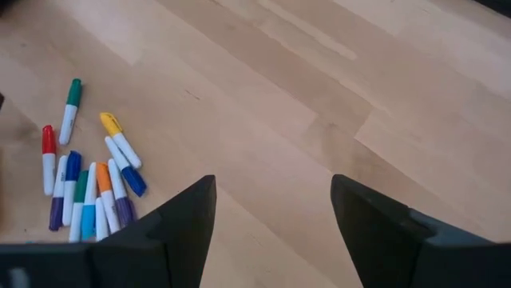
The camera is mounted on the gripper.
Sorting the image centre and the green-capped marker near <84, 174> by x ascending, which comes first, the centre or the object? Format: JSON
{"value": "the object"}
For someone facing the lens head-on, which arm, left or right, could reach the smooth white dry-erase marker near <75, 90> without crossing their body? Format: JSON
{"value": "right"}
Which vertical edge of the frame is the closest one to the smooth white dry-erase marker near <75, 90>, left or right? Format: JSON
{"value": "left"}
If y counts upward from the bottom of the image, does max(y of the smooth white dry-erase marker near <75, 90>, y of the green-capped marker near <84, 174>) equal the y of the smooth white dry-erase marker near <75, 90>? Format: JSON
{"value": "yes"}
